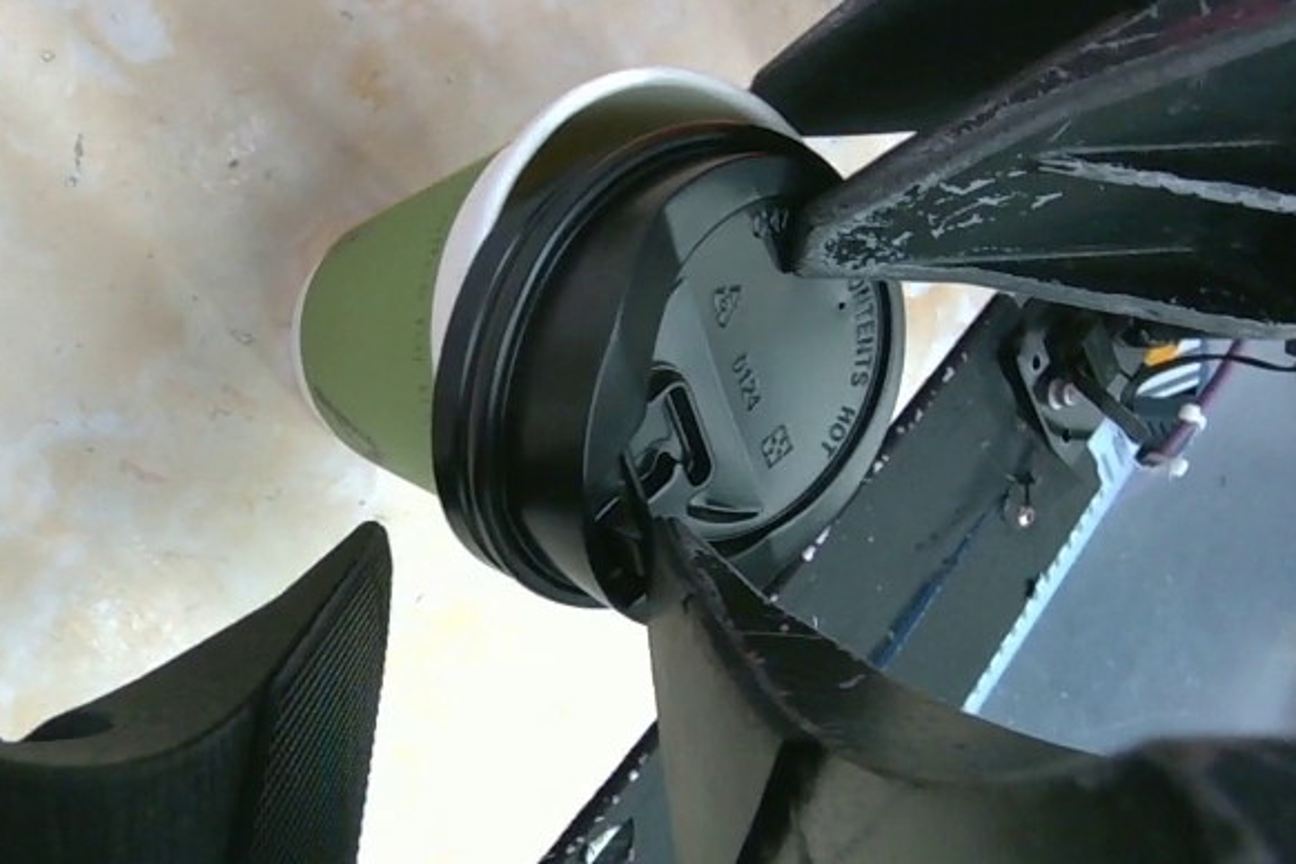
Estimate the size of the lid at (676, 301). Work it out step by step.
Actual size ≈ 7.4 cm
Edge pixels: (635, 605), (701, 126)
Apparent size = √((701 − 635)² + (605 − 126)²) = 484 px
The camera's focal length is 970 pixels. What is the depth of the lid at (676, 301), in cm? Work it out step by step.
Depth = focal length × actual size ÷ apparent size = 970 × 7.4 ÷ 484 = 14.8 cm
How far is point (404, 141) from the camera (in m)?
0.25
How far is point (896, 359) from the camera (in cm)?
17.0
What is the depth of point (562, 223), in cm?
13.5
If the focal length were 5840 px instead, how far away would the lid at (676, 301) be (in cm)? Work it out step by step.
Depth = focal length × actual size ÷ apparent size = 5840 × 7.4 ÷ 484 = 89.3 cm
